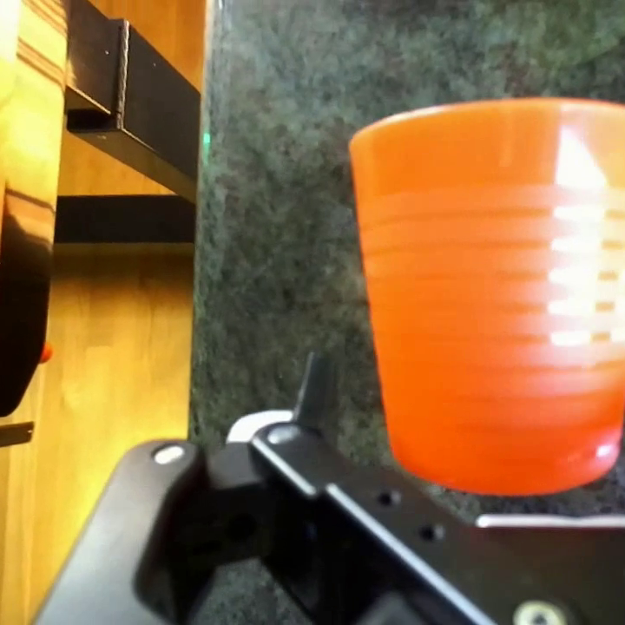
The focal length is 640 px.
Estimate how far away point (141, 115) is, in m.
0.580
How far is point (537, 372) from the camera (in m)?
0.128
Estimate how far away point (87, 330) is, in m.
1.252
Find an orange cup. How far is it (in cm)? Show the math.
Position in the image: (506, 183)
Endpoints: (505, 100), (505, 494)
Size in pixels = 494 - 100 = 394 px
True size ~ 7.9 cm
Depth = focal length * true size / size in pixels = 640 * 7.9 / 394 = 12.8 cm
